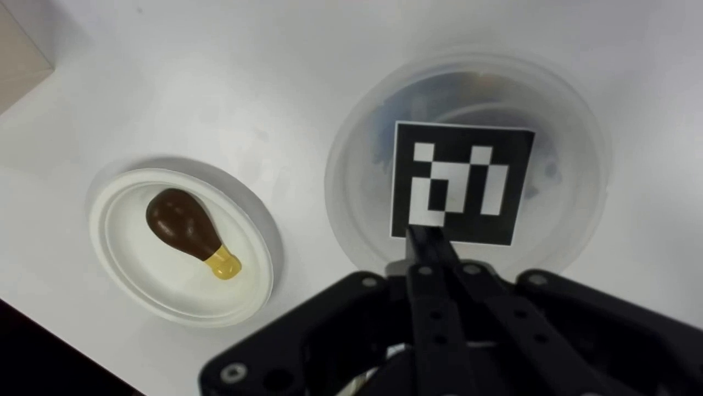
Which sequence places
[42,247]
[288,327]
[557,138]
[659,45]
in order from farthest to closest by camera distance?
[42,247] > [659,45] > [557,138] > [288,327]

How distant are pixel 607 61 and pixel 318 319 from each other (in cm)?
21.0

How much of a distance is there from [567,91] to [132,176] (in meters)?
0.289

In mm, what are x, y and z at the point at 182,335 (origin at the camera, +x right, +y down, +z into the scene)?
(-166, 130, 389)

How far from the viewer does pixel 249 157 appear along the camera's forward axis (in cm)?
28.2

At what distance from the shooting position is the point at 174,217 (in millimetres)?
303

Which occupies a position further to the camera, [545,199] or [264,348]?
[545,199]

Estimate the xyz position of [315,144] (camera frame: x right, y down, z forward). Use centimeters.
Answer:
(-2.5, -3.7, 26.8)

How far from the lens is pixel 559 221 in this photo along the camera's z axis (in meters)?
0.183

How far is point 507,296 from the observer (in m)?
0.106

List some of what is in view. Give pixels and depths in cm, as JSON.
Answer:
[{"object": "lid", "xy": [461, 185], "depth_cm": 17.7}]

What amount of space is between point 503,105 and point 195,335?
0.349m

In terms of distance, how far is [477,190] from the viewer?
0.582ft

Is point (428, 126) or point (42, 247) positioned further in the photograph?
point (42, 247)

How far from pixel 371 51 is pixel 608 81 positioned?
130 mm

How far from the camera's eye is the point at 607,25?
0.206 metres

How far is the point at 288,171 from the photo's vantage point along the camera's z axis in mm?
282

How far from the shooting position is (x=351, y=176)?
0.184 m
